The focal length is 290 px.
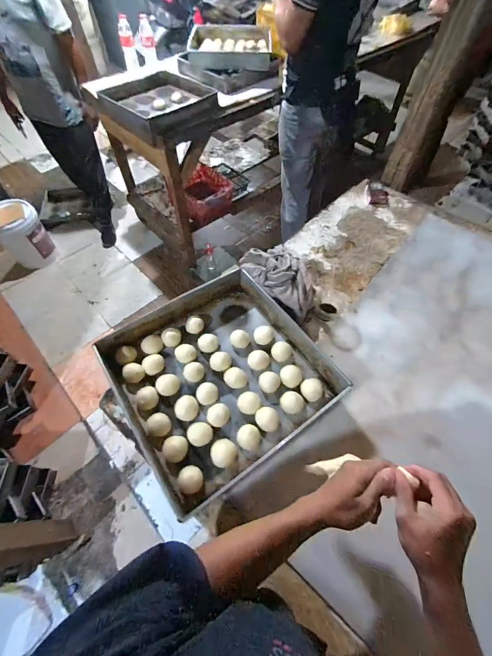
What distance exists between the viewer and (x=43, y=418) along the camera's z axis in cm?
160.5

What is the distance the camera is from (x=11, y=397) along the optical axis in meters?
1.47

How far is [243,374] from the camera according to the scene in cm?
67.8

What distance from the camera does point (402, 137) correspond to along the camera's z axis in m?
1.03

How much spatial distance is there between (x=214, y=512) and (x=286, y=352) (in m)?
0.36

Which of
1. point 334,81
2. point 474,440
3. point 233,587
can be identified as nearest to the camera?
point 233,587

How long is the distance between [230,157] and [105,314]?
1527 mm

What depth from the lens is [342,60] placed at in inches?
48.84

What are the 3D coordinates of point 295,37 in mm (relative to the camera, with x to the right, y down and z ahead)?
(199, -1158, 1161)

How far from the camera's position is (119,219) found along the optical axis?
243.5cm

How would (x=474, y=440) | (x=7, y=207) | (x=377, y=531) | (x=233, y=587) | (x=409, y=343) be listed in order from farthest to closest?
(x=7, y=207), (x=409, y=343), (x=474, y=440), (x=377, y=531), (x=233, y=587)

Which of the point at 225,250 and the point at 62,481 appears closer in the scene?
the point at 62,481

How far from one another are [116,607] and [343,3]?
69.77 inches

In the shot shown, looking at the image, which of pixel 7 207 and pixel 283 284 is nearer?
pixel 283 284

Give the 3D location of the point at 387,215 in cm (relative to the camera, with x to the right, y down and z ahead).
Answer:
(50.4, -40.0, 103.7)

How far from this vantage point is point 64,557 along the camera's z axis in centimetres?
124.4

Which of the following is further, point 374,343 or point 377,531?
point 374,343

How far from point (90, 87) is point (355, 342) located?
1.87 metres

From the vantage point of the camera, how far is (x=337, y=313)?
0.78m

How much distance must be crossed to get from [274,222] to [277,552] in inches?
91.10

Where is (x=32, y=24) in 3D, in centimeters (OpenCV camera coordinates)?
(-105.7, -150.4, 144.4)

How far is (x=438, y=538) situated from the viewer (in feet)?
1.11

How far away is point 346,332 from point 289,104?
1199mm
